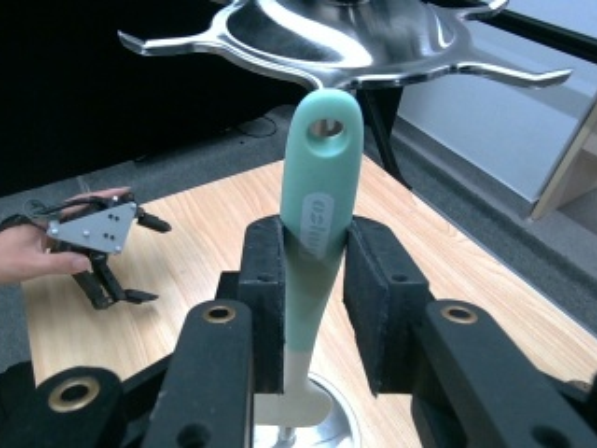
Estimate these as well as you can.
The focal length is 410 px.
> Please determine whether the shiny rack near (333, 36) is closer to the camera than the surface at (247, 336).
Nope.
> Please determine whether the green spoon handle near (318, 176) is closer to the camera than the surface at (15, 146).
Yep.
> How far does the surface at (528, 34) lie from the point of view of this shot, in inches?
41.5 in.
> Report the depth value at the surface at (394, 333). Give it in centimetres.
7.8 cm.
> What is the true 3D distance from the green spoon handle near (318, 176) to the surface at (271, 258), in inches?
0.9 in.
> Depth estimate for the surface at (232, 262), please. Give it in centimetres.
56.7 cm.
